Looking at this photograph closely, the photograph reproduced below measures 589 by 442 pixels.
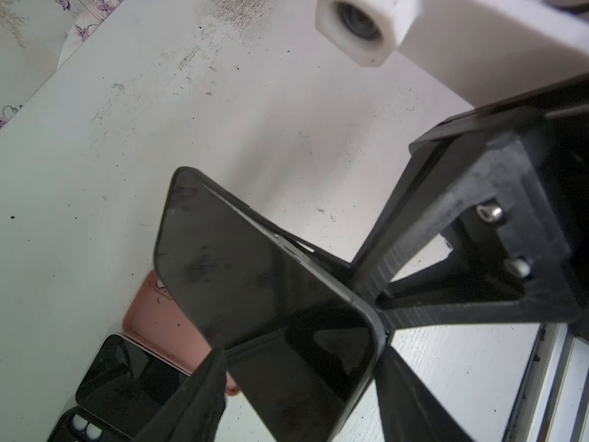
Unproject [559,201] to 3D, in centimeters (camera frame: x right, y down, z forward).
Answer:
(8.0, -0.5, 7.3)

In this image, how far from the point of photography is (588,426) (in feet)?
0.814

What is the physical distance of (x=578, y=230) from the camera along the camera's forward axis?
7.6cm

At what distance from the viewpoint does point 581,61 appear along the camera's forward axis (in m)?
0.066

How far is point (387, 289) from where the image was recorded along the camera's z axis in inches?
4.33

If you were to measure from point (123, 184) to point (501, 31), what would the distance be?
1.250 feet

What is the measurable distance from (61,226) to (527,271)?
43.6 cm

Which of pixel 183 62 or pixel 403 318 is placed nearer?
pixel 403 318

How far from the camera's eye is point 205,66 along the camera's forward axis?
1.201 feet

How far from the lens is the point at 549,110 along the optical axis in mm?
73

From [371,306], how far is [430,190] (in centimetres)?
4.6

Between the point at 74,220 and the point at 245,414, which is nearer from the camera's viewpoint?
the point at 245,414

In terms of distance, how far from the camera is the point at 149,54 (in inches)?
14.76

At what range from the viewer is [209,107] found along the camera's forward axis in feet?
1.146

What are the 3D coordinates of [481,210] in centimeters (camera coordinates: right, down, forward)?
(6.2, -0.3, 8.1)

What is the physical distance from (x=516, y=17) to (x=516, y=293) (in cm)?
8.1

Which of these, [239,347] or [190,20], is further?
[190,20]

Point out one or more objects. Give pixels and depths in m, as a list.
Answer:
- counter (66, 192): 0.329 m
